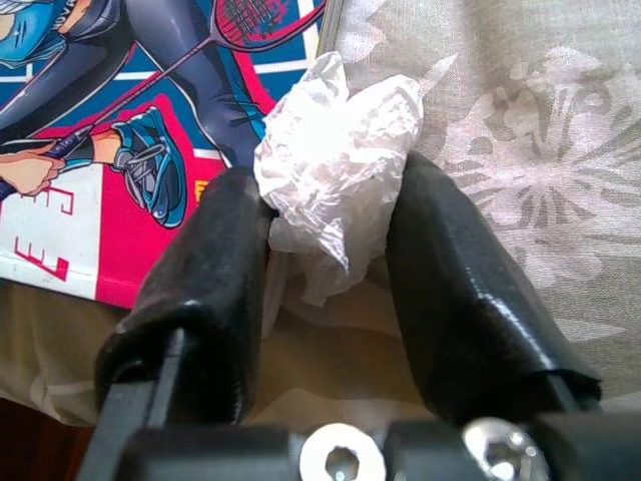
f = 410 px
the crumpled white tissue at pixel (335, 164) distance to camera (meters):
0.08
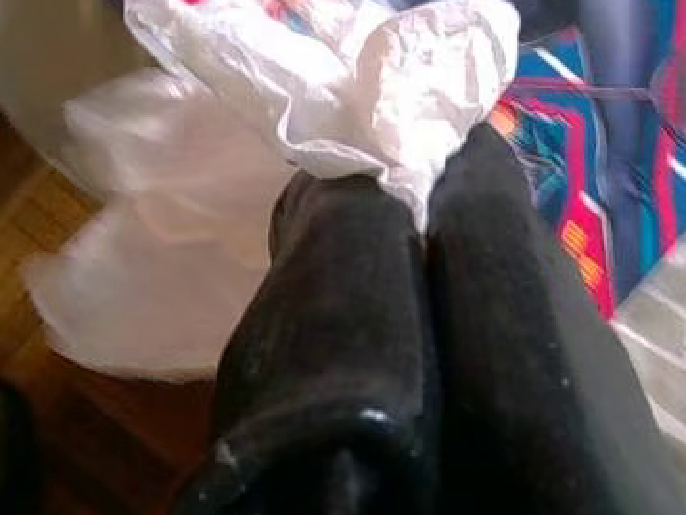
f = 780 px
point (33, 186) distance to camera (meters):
0.71
